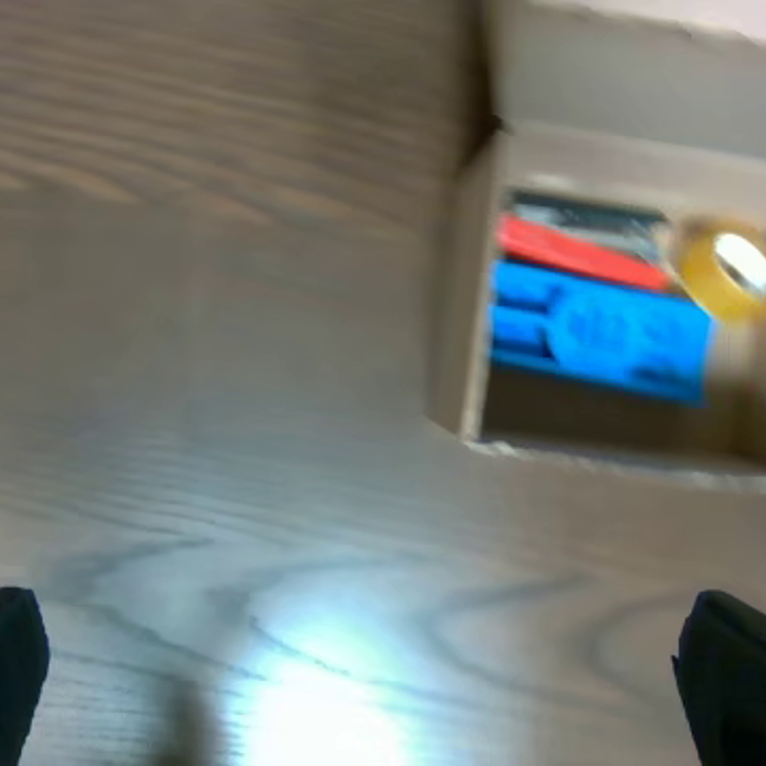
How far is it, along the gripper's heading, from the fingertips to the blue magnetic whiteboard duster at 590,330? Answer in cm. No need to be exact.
28 centimetres
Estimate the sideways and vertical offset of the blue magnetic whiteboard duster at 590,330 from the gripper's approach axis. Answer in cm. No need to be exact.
right by 13 centimetres; down by 7 centimetres
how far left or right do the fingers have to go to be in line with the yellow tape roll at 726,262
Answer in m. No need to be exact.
right by 0.20 metres
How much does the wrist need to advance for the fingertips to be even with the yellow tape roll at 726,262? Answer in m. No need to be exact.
0.30 metres
